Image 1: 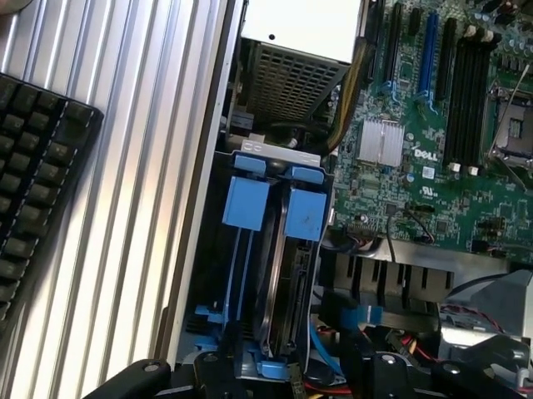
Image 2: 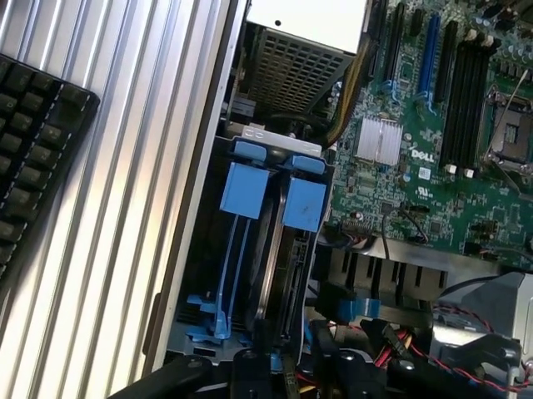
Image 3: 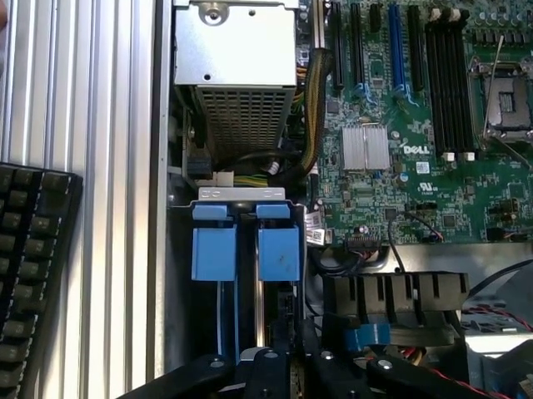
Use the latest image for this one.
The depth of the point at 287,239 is 16.5 centimetres.
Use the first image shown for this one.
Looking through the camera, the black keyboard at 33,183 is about 27.5 centimetres away.
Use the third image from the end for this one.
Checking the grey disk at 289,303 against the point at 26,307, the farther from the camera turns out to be the point at 26,307.
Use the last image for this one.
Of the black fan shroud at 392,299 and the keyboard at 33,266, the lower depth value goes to the black fan shroud.
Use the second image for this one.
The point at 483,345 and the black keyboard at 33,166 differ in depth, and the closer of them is the point at 483,345.
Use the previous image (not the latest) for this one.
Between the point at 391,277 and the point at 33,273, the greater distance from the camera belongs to the point at 33,273.
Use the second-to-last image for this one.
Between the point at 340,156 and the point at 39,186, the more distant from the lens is the point at 340,156.
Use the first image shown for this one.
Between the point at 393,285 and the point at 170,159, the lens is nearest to the point at 393,285.
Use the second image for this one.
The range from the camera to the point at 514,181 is 35.3 centimetres.
